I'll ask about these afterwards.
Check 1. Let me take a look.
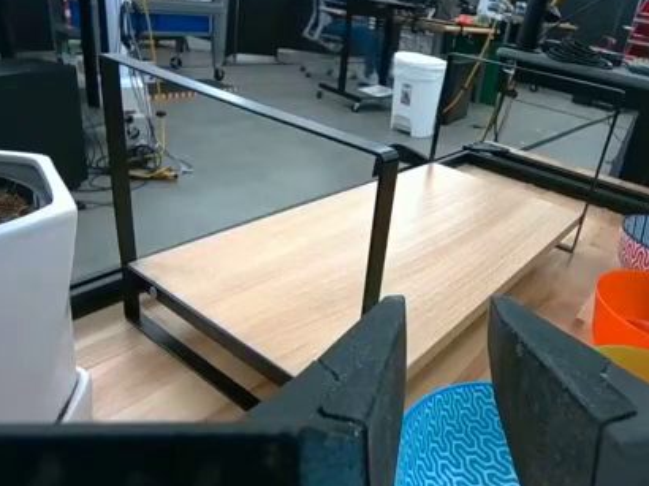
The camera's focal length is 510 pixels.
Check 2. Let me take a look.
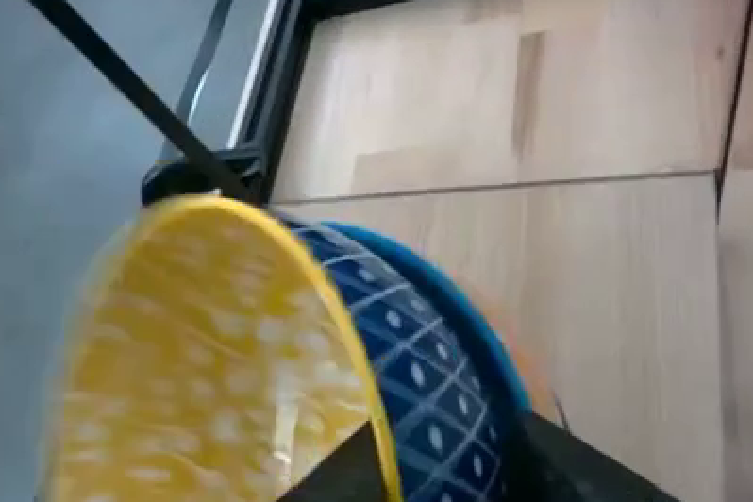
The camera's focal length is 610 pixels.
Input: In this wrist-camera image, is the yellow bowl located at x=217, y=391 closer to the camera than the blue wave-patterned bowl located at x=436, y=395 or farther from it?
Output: farther
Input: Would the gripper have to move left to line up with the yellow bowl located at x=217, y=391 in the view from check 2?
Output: yes
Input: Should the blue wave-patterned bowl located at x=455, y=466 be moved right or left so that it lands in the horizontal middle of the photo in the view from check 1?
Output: left
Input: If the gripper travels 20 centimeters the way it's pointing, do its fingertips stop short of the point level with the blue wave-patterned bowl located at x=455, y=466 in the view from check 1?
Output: no
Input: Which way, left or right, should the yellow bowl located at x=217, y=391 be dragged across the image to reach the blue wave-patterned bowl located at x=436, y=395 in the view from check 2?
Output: right
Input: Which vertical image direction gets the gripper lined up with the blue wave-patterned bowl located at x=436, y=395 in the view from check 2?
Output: up
